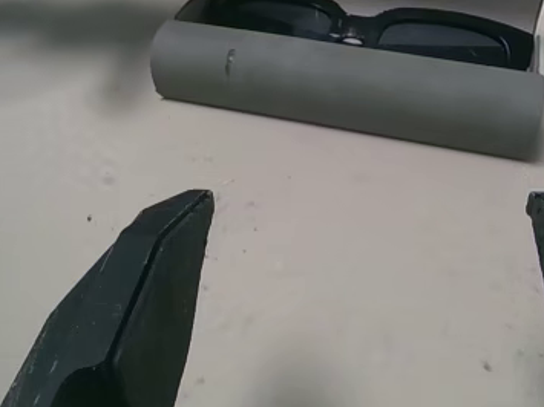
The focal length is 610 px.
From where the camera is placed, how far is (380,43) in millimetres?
236

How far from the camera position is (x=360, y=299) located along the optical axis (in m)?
0.18

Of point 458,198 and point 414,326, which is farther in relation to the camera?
point 458,198

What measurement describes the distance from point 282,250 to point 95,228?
0.06 m

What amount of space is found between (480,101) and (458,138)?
0.02m

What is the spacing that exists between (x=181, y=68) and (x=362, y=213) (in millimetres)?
94

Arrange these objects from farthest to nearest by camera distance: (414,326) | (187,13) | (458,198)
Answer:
(187,13) > (458,198) > (414,326)

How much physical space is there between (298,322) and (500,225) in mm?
76

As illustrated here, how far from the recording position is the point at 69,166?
222 mm

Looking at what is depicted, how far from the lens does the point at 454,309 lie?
6.88 inches

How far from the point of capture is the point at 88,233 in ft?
0.66

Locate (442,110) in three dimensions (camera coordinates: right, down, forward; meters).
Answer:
(0.063, -0.034, 0.217)

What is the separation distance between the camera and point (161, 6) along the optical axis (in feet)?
0.98

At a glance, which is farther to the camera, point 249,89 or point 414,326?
point 249,89

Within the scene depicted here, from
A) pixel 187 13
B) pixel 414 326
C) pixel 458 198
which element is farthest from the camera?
pixel 187 13

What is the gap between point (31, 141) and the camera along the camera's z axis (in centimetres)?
23.1

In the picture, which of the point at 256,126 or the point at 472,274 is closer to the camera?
the point at 472,274

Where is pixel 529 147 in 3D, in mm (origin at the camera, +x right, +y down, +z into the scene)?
(94, -20, 213)

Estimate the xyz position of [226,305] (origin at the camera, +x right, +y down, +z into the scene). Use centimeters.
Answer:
(-1.3, 2.9, 17.9)

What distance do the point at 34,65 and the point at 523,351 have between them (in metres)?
0.23

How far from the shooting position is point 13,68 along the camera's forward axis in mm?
266

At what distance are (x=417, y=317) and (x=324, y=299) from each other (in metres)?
0.03

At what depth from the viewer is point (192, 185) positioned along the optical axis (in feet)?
0.70
